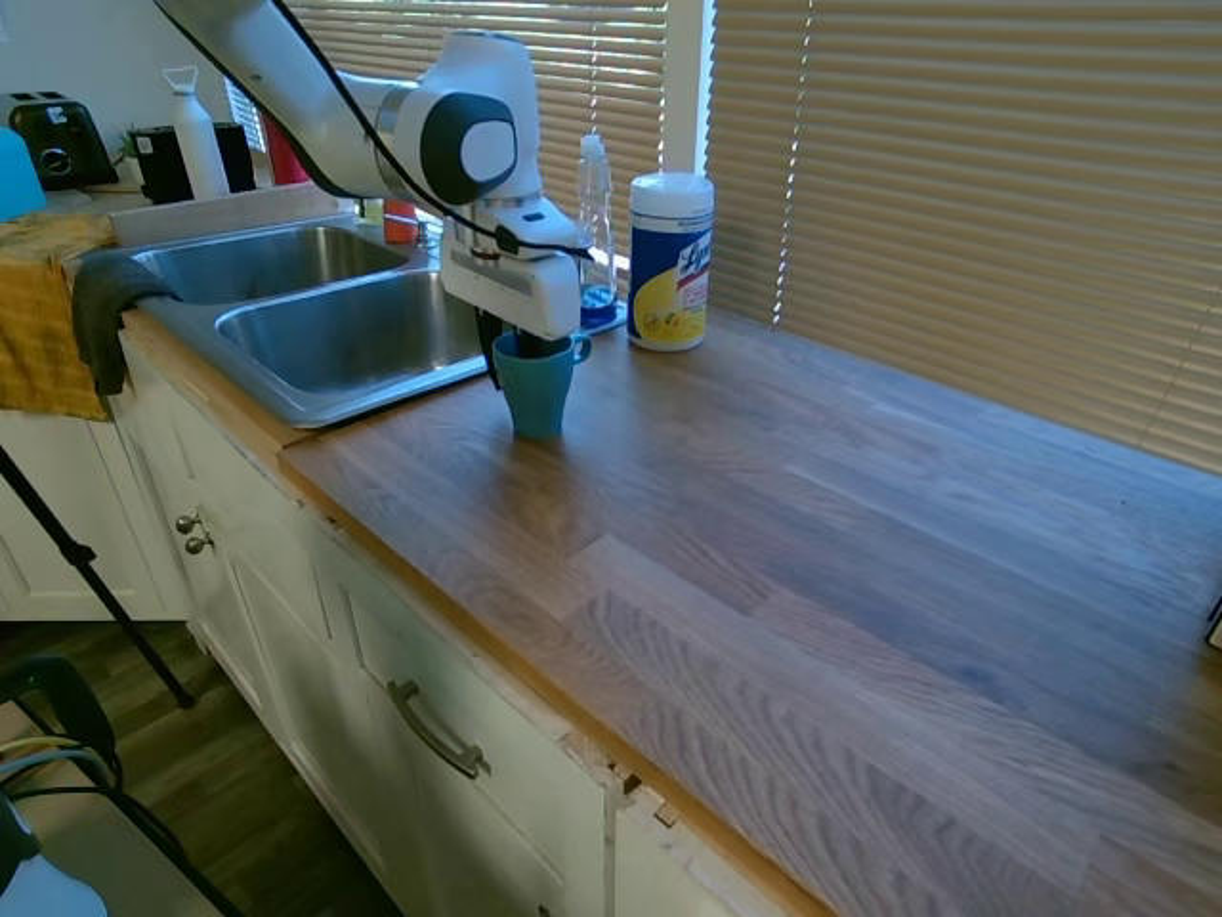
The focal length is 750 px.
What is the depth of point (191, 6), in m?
0.438
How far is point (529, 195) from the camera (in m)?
0.688
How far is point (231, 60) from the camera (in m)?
0.523
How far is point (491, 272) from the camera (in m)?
0.746
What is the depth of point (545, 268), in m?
0.676
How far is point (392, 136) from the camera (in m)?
0.577
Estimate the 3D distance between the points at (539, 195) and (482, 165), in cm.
10.6
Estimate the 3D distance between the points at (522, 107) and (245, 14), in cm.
24.9
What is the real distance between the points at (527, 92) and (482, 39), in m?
0.056
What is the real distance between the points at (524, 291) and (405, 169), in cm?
16.3
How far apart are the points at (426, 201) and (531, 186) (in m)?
0.116
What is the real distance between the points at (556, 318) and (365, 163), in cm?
20.4
